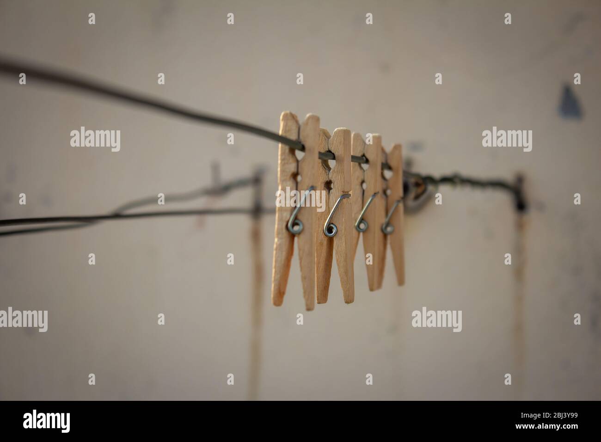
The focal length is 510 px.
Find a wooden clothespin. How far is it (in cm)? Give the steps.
Position in the image: (300, 213)
Opposite edges: (296, 117), (305, 306)
Apparent span = √((305 - 296)² + (306 - 117)²) = 189 px
Actual span ≈ 7.1 cm
Depth = focal length × actual span / apparent span = 510 × 7.1 / 189 = 19.2 cm
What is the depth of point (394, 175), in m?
0.277
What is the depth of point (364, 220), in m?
0.238
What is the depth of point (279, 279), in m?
0.188
